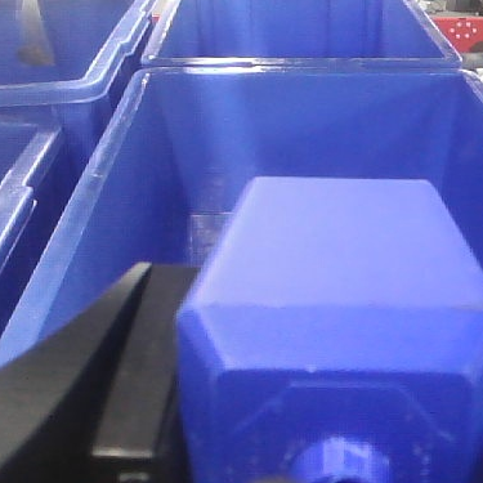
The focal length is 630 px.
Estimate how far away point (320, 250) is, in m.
0.098
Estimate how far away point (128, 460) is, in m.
0.074
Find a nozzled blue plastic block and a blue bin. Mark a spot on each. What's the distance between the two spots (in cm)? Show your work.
Nozzled blue plastic block: pixel (98, 28), depth ≈ 85.4 cm
Blue bin: pixel (227, 18), depth ≈ 106.0 cm
Gap in the image plane ≈ 15.6 cm
Depth gap = 106.0 - 85.4 = 20.6 cm
Distance = sqrt(gap in the image plane^2 + depth gap^2) = sqrt(15.6^2 + 20.6^2) = 25.8 cm
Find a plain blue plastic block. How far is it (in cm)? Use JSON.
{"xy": [341, 316], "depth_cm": 7.9}
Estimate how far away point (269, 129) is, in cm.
68.0
